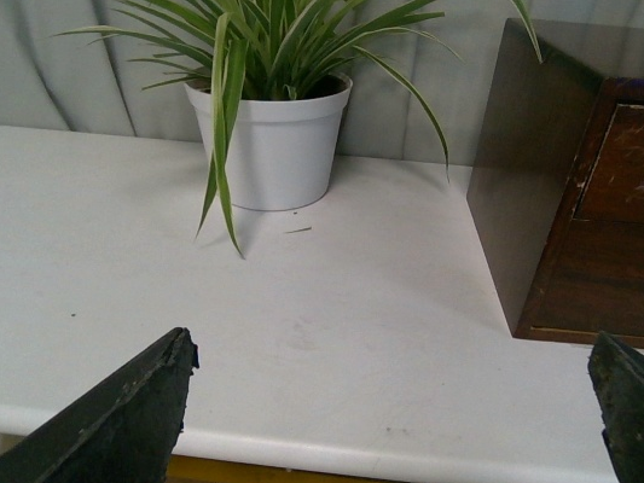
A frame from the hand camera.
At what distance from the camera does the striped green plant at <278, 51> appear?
48.0 centimetres
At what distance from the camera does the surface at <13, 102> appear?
72.5 centimetres
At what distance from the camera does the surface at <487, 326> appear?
40.2 centimetres
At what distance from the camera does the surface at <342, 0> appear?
54.5 centimetres
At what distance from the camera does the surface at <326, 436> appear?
31.0 centimetres
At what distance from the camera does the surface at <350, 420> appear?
32.1 centimetres
